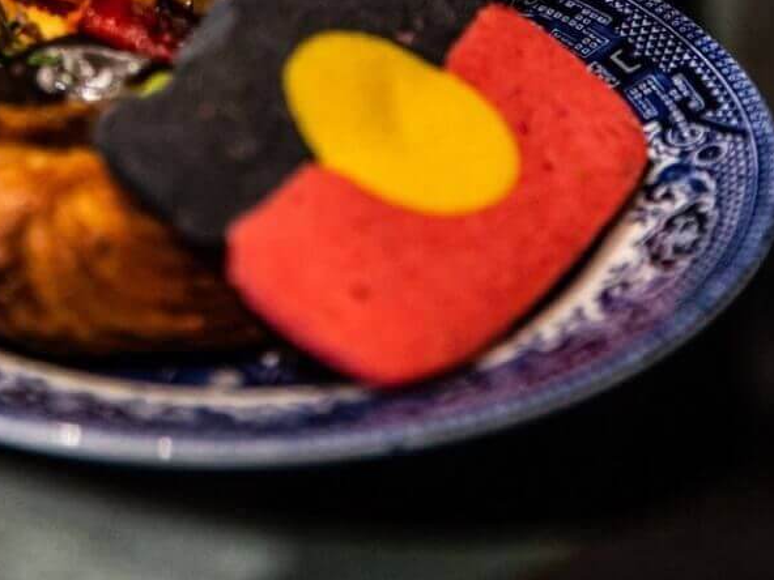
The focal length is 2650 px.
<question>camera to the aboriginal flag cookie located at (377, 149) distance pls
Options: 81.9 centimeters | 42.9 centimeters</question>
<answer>42.9 centimeters</answer>
